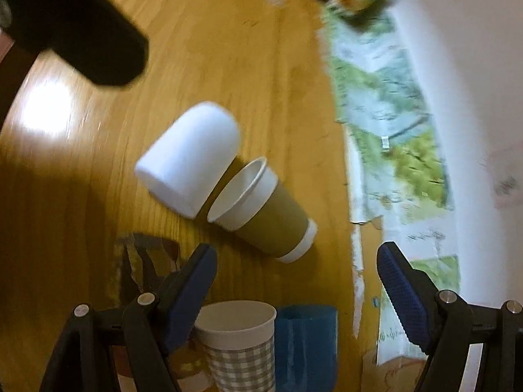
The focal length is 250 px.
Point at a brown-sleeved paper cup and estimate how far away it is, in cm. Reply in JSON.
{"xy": [254, 206], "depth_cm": 19.2}
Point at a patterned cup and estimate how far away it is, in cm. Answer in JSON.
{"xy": [233, 331], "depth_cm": 14.5}
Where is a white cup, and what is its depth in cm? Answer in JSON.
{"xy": [184, 165], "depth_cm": 17.3}
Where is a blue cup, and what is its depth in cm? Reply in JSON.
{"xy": [306, 329], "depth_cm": 18.3}
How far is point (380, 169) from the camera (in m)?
0.385
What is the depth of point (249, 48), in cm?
31.7
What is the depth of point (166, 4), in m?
0.263
